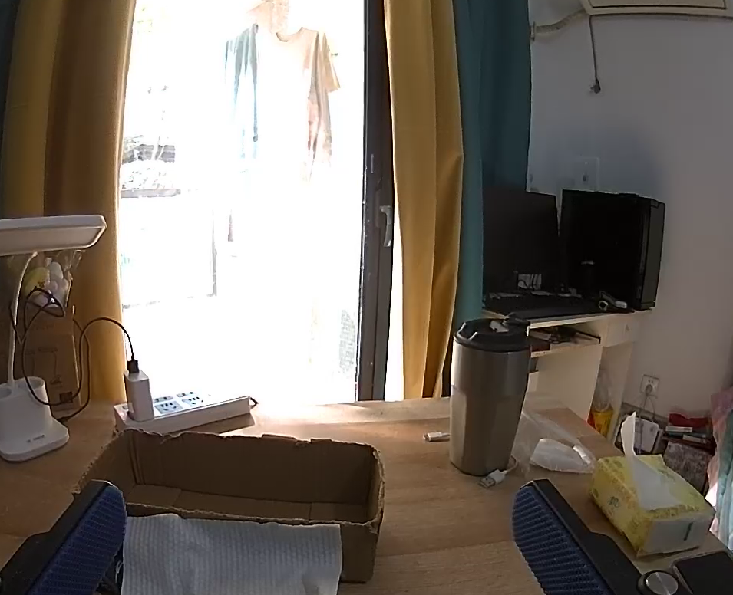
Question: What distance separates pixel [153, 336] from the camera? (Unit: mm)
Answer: 1380 mm.

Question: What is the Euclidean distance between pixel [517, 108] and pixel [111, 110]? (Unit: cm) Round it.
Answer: 149 cm.

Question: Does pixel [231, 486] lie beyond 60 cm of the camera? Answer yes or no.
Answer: No.

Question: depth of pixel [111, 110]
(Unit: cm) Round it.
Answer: 65 cm.

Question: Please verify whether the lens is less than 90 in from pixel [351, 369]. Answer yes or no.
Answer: Yes.

